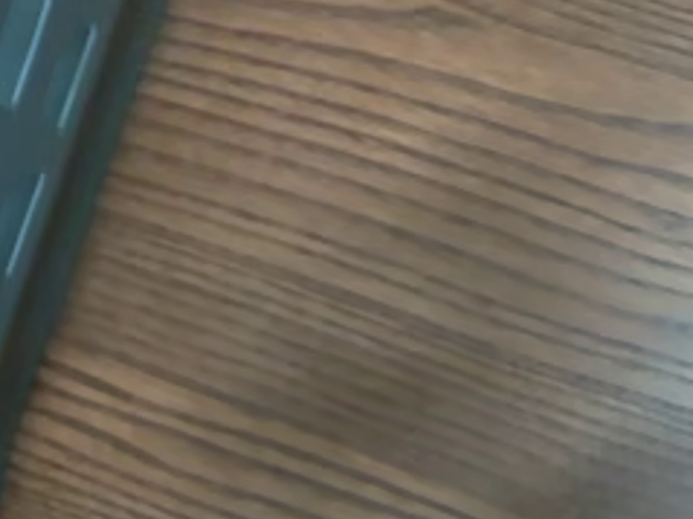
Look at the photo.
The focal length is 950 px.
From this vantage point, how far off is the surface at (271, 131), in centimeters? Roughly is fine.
approximately 27 cm
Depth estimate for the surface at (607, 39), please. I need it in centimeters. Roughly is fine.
approximately 25 cm
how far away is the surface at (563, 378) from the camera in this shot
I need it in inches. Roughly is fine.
approximately 10 in
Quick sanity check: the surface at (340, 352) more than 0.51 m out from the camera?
nope
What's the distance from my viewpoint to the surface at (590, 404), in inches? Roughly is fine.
approximately 9 in
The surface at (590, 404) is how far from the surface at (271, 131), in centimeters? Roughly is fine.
approximately 12 cm
